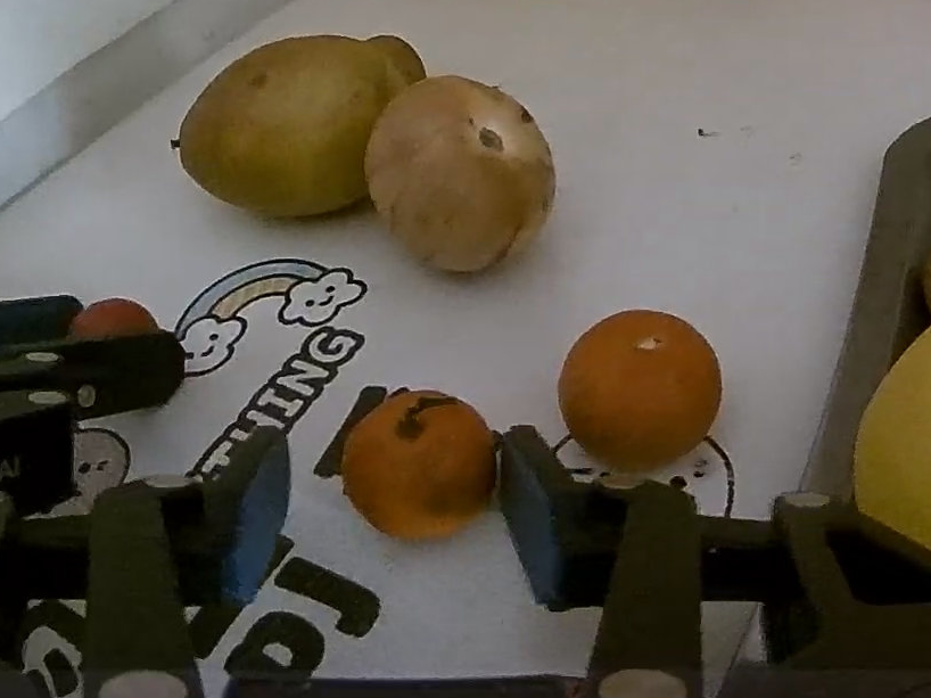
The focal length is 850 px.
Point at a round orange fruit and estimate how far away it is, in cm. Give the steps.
Position in the image: (641, 380)
Opposite edges: (568, 429), (712, 349)
Size in the image = sqrt((712 - 568)^2 + (429 - 349)^2) = 165 px
Real size: about 3.3 cm
Depth = focal length * real size / size in the image = 850 * 3.3 / 165 = 17.0 cm
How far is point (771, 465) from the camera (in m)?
0.159
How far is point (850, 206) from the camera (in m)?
0.214
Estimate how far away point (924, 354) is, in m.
0.119
